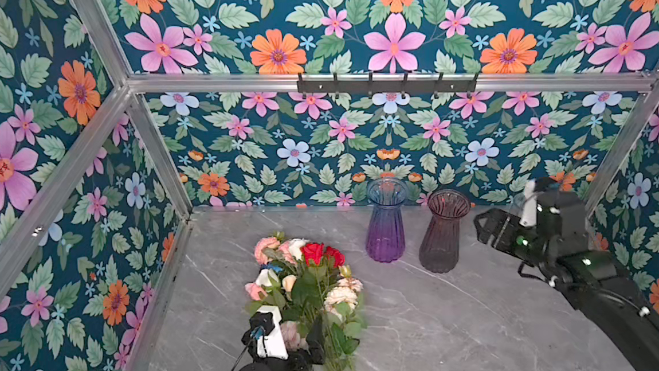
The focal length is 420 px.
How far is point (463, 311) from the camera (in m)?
1.013
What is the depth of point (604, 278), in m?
0.552
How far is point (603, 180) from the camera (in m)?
1.155
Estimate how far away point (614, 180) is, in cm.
114.0
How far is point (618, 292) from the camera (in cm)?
53.1
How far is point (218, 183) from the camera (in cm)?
119.3
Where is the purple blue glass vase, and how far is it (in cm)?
(385, 227), 99.8 cm
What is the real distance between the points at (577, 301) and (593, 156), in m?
0.720
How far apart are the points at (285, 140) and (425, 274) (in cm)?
50.0
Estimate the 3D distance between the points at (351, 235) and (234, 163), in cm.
37.3
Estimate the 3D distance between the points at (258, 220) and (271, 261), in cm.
22.3
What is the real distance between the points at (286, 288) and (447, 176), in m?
0.545
